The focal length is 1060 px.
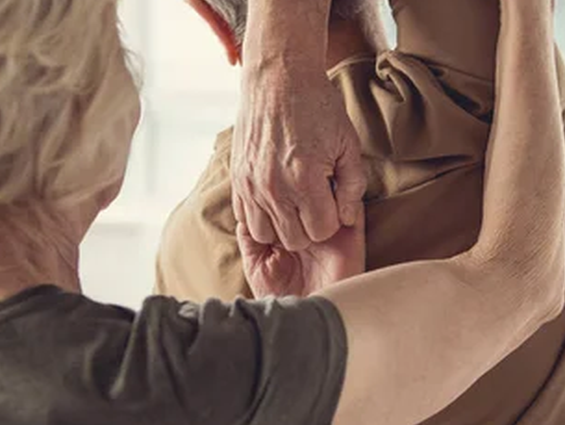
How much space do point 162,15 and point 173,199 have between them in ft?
2.98

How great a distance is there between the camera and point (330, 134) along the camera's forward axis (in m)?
0.91

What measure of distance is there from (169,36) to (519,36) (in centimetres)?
444

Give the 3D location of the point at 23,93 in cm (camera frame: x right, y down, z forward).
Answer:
(-17, -8, 69)

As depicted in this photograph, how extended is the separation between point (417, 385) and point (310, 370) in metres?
0.10

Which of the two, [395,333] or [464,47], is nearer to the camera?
[395,333]

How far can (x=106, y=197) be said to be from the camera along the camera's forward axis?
80 cm

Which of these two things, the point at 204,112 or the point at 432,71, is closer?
the point at 432,71

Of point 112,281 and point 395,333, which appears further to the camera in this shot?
point 112,281

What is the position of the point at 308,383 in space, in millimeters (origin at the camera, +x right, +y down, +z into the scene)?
(16, 109, 675)

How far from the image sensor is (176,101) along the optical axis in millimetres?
5097

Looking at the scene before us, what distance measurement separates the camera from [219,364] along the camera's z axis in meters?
0.66

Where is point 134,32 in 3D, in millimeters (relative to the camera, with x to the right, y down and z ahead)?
(-722, -875, 5133)

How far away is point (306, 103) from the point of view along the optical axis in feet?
3.00

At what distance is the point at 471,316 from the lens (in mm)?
773

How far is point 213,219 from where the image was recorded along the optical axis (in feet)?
3.30

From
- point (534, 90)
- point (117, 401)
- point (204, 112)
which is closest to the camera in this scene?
point (117, 401)

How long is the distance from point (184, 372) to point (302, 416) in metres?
0.09

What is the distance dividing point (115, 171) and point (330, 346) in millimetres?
210

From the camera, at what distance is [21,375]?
648mm

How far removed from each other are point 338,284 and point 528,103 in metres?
0.26

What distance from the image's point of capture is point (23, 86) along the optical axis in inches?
27.2

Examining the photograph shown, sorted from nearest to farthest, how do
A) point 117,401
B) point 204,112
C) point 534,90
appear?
point 117,401, point 534,90, point 204,112
